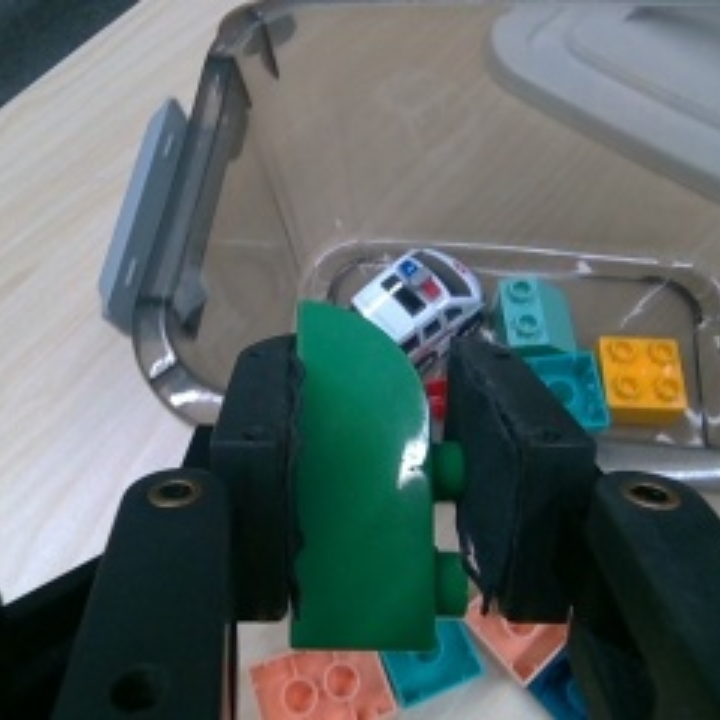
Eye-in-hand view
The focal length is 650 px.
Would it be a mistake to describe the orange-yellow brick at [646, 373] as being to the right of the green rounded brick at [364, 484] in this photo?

no

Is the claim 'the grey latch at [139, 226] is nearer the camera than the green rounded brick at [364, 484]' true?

no

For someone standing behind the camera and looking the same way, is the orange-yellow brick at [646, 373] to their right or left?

right

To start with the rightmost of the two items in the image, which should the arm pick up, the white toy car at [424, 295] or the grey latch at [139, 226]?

the white toy car

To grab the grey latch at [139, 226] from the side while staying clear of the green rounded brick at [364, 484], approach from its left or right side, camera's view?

left

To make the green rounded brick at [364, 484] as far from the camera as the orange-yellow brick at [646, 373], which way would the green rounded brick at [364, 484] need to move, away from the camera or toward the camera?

away from the camera

